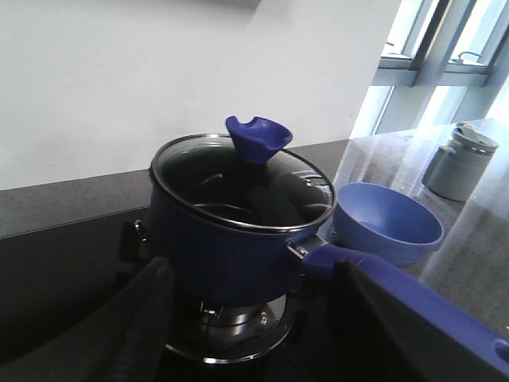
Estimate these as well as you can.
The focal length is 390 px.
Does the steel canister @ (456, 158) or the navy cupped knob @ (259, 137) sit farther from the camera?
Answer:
The steel canister
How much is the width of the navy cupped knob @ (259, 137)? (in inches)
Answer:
1.9 inches
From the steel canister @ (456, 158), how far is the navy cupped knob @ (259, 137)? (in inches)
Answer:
21.4 inches
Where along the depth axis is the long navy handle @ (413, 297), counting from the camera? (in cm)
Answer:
22.4 centimeters
